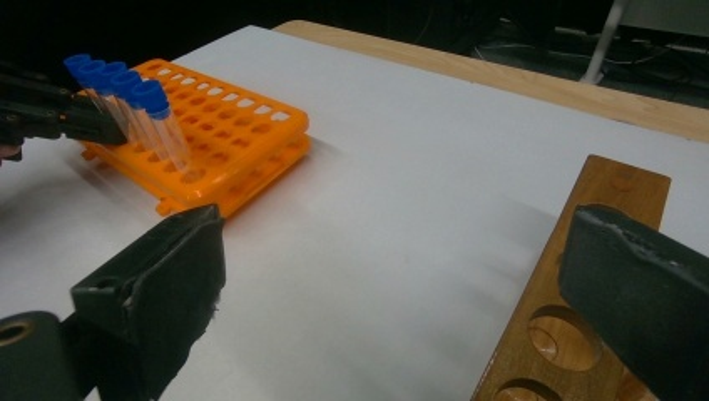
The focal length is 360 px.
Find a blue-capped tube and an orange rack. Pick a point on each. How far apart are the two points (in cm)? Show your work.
Blue-capped tube: at (149, 91), depth ≈ 20.6 cm
Orange rack: at (246, 139), depth ≈ 28.9 cm
Offset in the image plane ≈ 3.4 cm
Depth offset = 28.9 - 20.6 = 8.3 cm
Total distance = sqrt(offset in the image plane^2 + depth offset^2) = sqrt(3.4^2 + 8.3^2) = 9.0 cm
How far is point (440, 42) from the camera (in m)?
1.540
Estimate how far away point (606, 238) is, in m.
0.072
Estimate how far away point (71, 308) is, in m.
0.246
